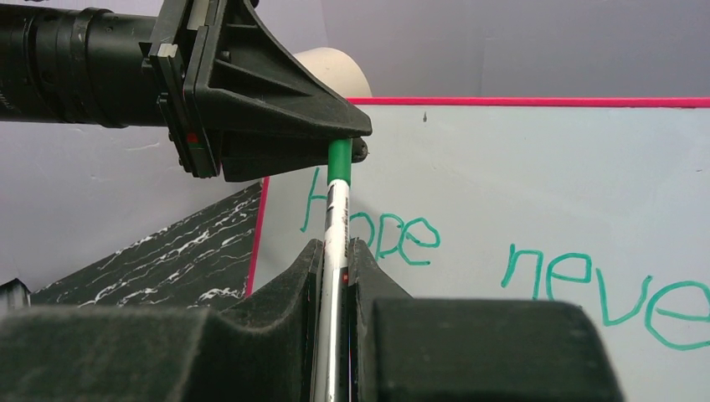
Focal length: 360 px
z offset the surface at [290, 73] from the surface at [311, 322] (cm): 8.9
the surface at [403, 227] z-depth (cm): 27.4
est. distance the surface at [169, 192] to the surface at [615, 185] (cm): 72.4
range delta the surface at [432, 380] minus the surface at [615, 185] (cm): -19.0
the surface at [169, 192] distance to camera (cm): 71.4
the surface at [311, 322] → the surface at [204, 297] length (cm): 46.6
